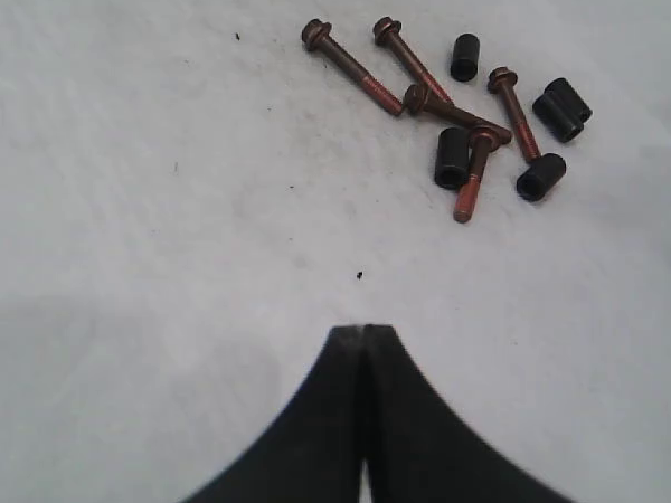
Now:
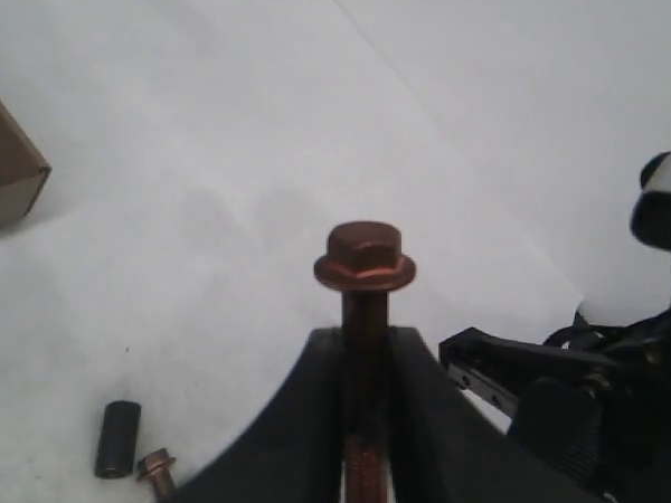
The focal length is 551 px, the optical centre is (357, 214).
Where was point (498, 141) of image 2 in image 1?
out of view
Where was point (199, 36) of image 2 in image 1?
out of view
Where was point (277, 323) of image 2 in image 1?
[553, 58]
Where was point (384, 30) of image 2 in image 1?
out of view
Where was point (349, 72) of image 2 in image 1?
out of view
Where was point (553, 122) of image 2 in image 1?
out of view
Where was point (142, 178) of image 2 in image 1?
out of view
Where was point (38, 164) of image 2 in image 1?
out of view
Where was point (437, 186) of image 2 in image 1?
out of view
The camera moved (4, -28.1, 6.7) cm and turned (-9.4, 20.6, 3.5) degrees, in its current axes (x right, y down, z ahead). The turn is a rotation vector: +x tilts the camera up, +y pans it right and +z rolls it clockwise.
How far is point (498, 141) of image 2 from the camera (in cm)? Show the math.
In image 1: out of view, so can't triangulate
Estimated depth ≈ 63.2 cm
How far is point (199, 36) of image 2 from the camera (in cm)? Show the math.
In image 1: out of view, so can't triangulate
Estimated depth ≈ 47.7 cm
